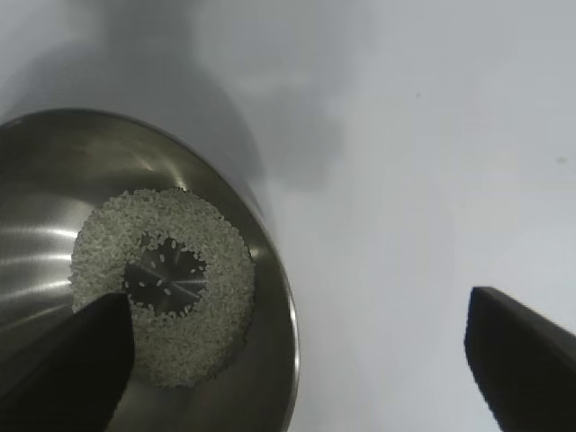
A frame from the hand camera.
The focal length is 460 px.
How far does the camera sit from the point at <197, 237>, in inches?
11.3 in or so.

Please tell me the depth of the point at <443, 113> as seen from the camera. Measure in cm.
Its depth is about 27.7 cm.

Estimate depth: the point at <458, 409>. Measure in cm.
Roughly 27.5 cm.

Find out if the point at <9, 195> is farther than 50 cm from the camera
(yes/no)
No

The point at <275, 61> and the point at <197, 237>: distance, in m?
Approximately 0.121 m.

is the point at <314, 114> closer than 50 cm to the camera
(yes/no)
Yes

